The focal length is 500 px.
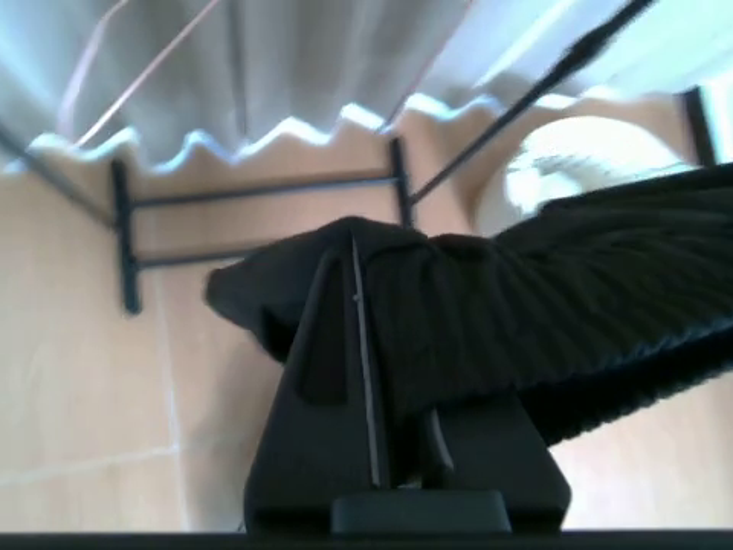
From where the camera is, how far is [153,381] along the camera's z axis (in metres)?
1.226

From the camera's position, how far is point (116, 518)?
1.159 meters

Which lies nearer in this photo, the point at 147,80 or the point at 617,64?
the point at 147,80

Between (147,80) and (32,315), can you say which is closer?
(147,80)

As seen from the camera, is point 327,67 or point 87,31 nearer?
point 87,31

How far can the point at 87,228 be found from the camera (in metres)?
1.248

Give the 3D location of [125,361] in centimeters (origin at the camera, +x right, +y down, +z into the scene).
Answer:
(-60.3, 21.5, 121.9)

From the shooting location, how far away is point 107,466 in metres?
1.174

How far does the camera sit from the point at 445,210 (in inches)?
57.16

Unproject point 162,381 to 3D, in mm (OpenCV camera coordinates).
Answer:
(-514, 266, 1231)

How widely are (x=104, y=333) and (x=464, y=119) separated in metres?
1.164

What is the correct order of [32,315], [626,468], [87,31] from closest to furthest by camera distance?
[87,31]
[32,315]
[626,468]

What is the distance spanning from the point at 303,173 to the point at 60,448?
92.4cm

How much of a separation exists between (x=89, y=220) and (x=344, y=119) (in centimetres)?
74.0

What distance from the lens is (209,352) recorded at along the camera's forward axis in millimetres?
1265

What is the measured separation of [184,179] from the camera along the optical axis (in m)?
1.317

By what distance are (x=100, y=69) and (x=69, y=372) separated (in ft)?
2.361

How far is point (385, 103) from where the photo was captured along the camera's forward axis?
1352 mm

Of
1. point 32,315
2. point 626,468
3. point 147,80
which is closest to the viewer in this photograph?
point 147,80

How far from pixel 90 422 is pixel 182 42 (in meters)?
0.902

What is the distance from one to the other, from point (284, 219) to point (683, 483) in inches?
52.66

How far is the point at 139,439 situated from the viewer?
1.199m

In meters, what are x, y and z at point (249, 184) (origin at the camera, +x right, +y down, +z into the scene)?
(-0.321, -0.249, 1.351)
